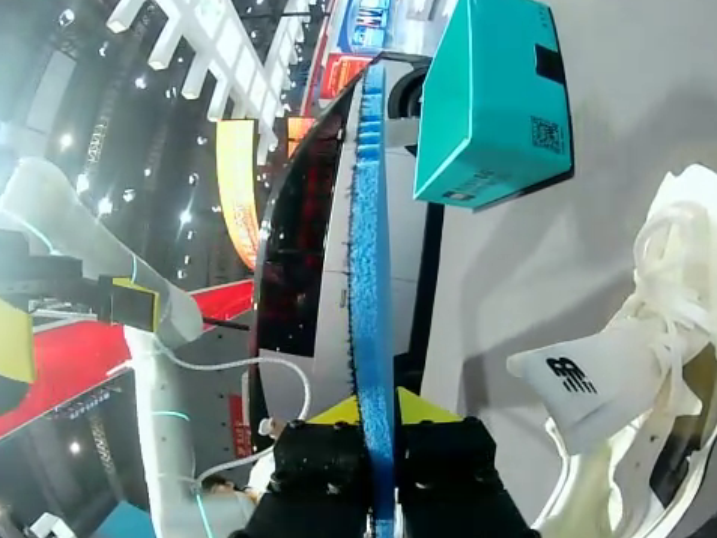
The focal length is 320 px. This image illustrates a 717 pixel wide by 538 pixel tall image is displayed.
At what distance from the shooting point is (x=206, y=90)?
5.591 m

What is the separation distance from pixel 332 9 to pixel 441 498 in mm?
8569

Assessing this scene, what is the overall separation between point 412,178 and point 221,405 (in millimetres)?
6268

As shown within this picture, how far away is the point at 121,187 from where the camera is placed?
4.358 meters

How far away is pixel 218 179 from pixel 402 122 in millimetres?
6461

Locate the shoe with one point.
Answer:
(665, 350)

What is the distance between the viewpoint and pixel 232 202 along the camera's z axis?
6189 millimetres

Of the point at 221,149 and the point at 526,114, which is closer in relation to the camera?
the point at 526,114

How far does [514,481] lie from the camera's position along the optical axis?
330 millimetres

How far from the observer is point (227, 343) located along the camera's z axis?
646.7 centimetres

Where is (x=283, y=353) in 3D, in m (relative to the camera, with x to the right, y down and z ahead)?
(-0.676, 0.747, 2.713)

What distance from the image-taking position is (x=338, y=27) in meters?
5.884

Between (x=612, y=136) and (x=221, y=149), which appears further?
(x=221, y=149)

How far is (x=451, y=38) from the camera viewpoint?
454mm

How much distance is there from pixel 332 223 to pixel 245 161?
14.952ft

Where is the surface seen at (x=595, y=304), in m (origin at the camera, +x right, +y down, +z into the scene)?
(0.240, 0.035, 0.257)

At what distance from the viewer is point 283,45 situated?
239.13 inches

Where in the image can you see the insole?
(370,277)

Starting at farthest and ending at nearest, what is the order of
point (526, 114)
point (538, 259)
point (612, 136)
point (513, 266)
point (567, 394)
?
1. point (513, 266)
2. point (538, 259)
3. point (526, 114)
4. point (612, 136)
5. point (567, 394)
